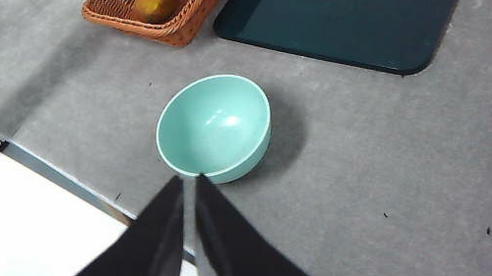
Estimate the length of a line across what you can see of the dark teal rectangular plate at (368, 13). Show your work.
Actual size ≈ 26.9 cm
Opposite edges: (224, 7), (449, 19)
Size in pixels = √((449 - 224)² + (19 - 7)²) = 225 px
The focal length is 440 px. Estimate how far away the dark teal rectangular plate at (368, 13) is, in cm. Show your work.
Distance = focal length × actual size / size in pixels = 440 × 26.9 / 225 = 52.6 cm
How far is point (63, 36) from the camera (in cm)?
73.1
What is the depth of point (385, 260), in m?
0.359
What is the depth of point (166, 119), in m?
0.485
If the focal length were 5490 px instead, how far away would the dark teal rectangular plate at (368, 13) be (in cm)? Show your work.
Distance = focal length × actual size / size in pixels = 5490 × 26.9 / 225 = 656.4 cm
